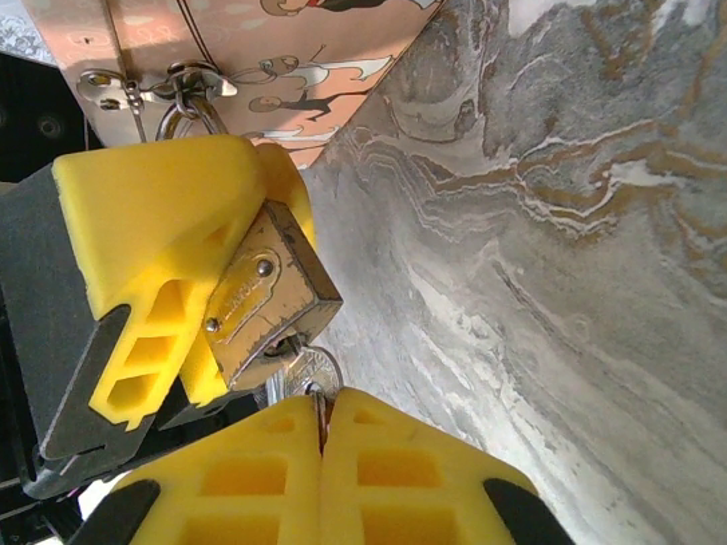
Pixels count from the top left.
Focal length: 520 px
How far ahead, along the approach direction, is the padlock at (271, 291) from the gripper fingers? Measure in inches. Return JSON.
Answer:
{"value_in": 0.5}
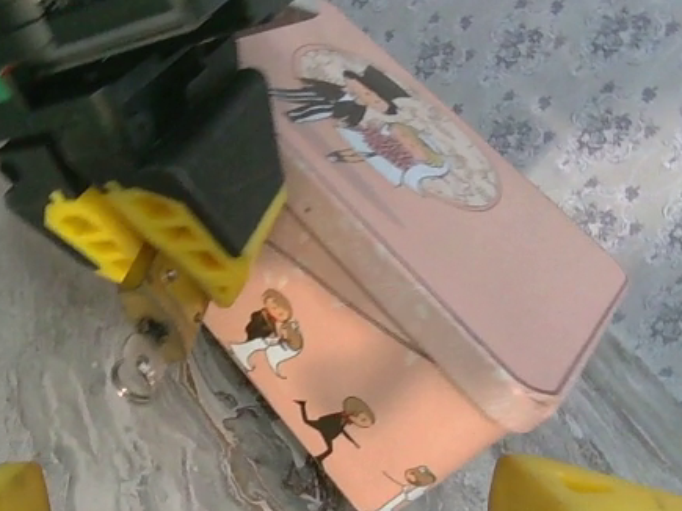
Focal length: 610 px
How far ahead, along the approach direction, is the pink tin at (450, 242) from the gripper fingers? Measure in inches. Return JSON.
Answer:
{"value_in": 5.3}
